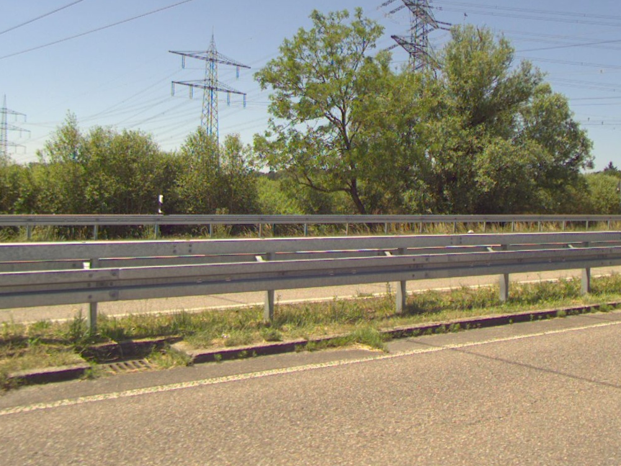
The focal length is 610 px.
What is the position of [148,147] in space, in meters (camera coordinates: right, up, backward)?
(-7.64, 3.89, -28.44)

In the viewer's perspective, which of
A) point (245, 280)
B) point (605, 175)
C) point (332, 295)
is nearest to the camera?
point (245, 280)

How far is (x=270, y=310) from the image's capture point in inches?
282

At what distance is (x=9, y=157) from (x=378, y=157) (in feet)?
59.1

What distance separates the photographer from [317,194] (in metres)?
37.1

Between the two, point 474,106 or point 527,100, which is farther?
point 527,100

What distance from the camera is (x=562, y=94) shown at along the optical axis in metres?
41.5

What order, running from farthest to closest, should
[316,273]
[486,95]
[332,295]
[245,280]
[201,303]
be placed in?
[486,95] → [332,295] → [201,303] → [316,273] → [245,280]

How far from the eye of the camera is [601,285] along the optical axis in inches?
388

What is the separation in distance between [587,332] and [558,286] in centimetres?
314

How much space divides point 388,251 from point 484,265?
1.79 metres

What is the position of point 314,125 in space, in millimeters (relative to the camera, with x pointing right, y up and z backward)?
(253, 6202, -36127)

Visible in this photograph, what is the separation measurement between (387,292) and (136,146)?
70.3ft

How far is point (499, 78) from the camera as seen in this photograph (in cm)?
3848

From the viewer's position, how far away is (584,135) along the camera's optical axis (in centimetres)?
4219

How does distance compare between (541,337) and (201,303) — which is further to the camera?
(201,303)

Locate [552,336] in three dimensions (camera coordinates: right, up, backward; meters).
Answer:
(2.62, -1.06, -6.78)

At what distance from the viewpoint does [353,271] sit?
7342mm

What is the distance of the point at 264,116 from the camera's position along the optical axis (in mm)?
35802

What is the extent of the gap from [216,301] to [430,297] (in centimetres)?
296

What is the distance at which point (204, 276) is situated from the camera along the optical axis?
20.9 ft

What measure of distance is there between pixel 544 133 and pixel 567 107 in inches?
85.8

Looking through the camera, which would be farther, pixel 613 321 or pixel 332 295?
pixel 332 295
